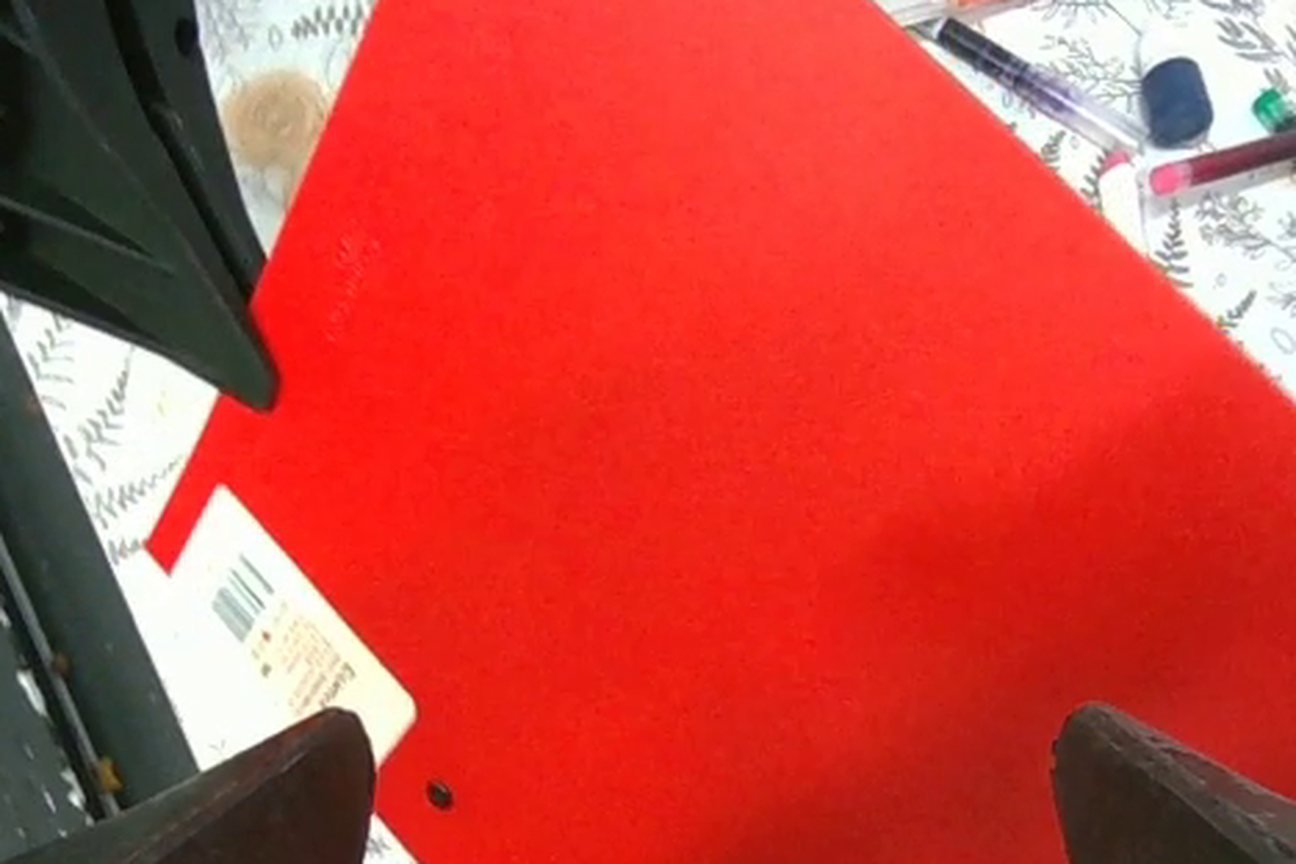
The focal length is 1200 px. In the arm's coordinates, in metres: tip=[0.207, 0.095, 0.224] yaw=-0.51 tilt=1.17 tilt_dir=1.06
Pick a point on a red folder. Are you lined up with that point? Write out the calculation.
Red folder: at (768, 469)
Where the gripper would land if lowered straight down: (720, 826)
Gap right in the picture ≈ 0.009 m
Gap up in the picture ≈ 0.061 m
Picture right, in the arm's axes = (cos(yaw), sin(yaw)) = (cos(-0.51), sin(-0.51)) = (0.873, -0.488)
Picture up, in the arm's axes = (-sin(yaw), cos(yaw)) = (0.488, 0.873)
Move = gap right * picture right + gap up * picture up = 0.009 * (0.873, -0.488) + 0.061 * (0.488, 0.873) = (0.038, 0.049) m
Goal = tip + move = (0.207, 0.095) + (0.038, 0.049) = (0.245, 0.144) m
Distance to move = sqrt(0.038^2 + 0.049^2) = 0.062 m
Lined up (within 0.02 m)? 0.062 >= 0.02, so no
